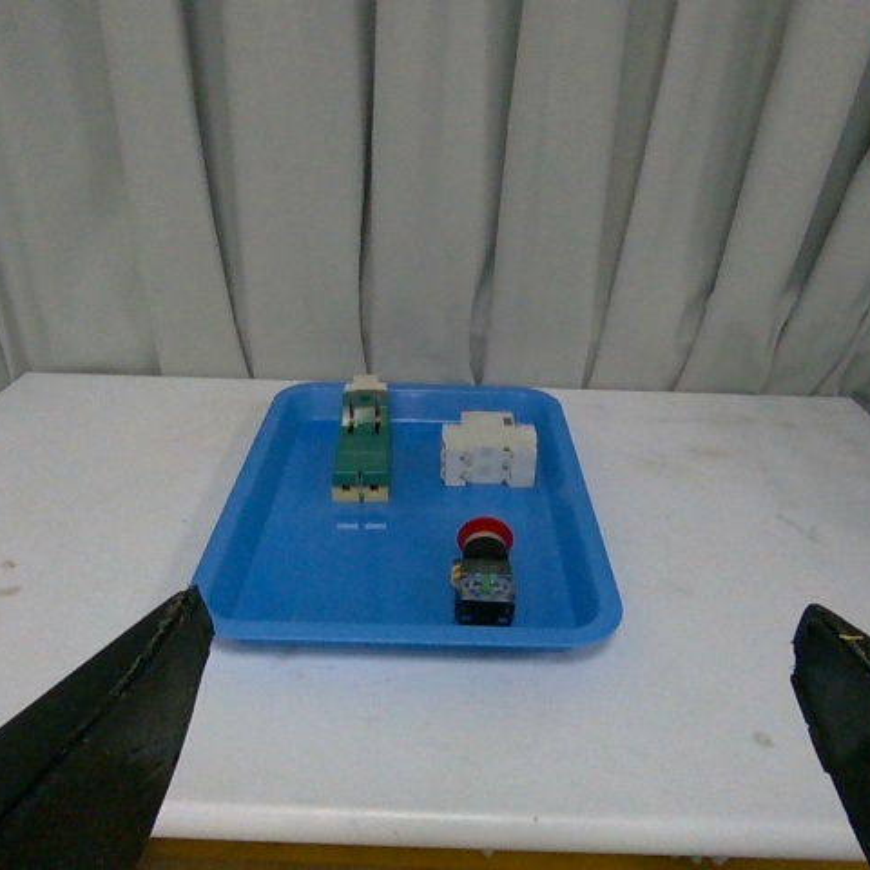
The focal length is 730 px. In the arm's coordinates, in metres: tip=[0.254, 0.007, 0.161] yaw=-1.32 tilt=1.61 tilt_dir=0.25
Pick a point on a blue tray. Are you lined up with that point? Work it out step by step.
Blue tray: at (299, 566)
Where the gripper would land if lowered vertically: below the picture
Offset right in the picture ≈ -0.090 m
Offset up in the picture ≈ 0.326 m
Picture right, in the arm's axes = (cos(yaw), sin(yaw)) = (cos(-1.32), sin(-1.32)) = (0.248, -0.969)
Picture up, in the arm's axes = (-sin(yaw), cos(yaw)) = (0.969, 0.248)
Move = offset right × picture right + offset up × picture up = -0.090 × (0.248, -0.969) + 0.326 × (0.969, 0.248) = (0.294, 0.168) m
Target = tip + move = (0.254, 0.007) + (0.294, 0.168) = (0.548, 0.175) m
Distance to move = √(0.294² + 0.168²) = 0.339 m
Lined up (within 0.02 m)? 0.339 ≥ 0.02, so no
